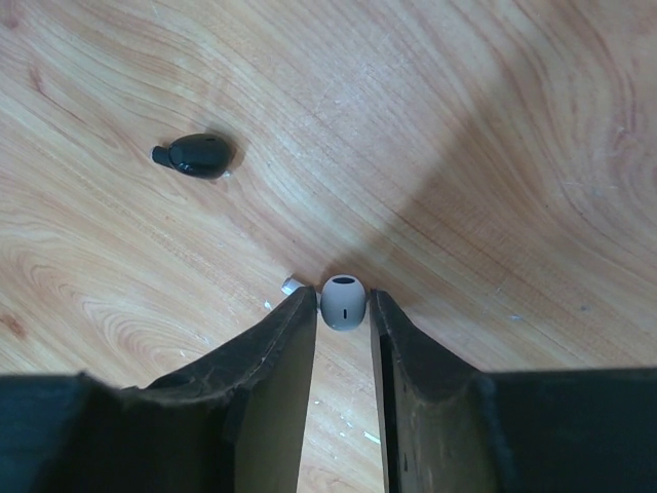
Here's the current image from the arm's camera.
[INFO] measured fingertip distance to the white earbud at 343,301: 2 mm.
